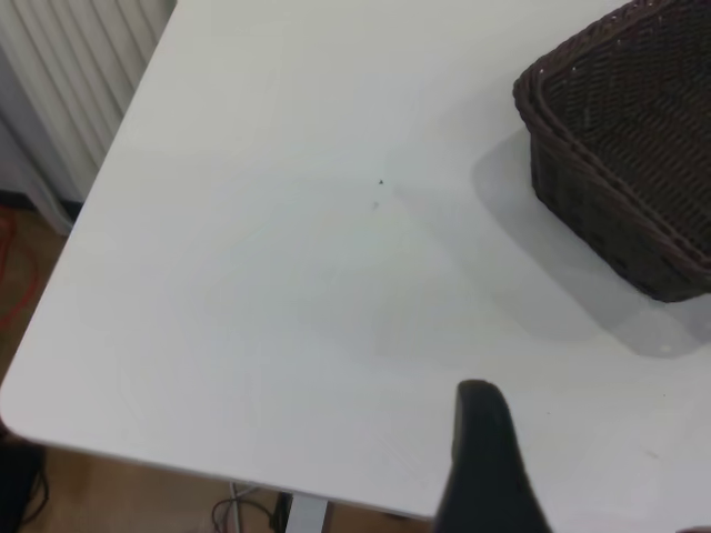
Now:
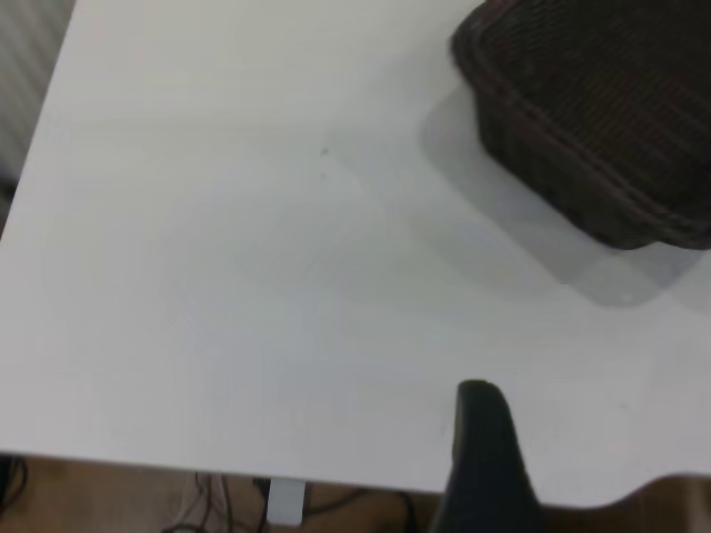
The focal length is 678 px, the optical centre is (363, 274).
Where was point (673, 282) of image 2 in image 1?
out of view
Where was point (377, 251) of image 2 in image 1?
[422, 280]
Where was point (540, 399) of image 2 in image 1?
[573, 440]
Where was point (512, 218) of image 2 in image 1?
[558, 262]
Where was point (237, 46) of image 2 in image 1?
[308, 81]
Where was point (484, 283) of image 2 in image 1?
[525, 321]
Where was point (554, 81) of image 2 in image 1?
[609, 138]
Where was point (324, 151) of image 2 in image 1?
[380, 183]
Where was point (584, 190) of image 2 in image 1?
[632, 237]
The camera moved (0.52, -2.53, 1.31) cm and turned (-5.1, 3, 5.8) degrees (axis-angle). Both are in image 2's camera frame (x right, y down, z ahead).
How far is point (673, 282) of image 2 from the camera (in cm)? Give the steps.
In image 1: out of view, so can't triangulate
Depth: about 45.2 cm
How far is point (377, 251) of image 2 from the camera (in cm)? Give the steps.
In image 1: (422, 280)
Lens distortion: small
Corrected for the turn = (422, 280) rotated by (5.1, -3, -5.8) degrees = (384, 215)
Shift in y = 215 - 251 = -36 px
Pixels from centre = 215 - 274 = -59 px
Depth = (focal length * move down - pixels from centre * move ahead) / shift = (678 * (-2.53) - (-59) * 1.31) / (-36) = (-1715.34 - (-77.29)) / (-36) = -1638.05 / (-36) = 45.5 cm
